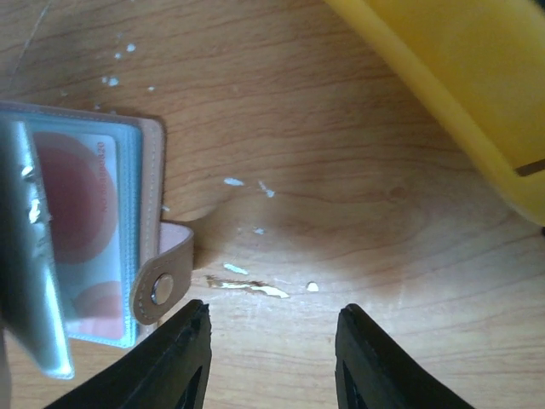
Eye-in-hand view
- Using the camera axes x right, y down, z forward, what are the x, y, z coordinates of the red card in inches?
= (-3.0, -0.1, 5.4)
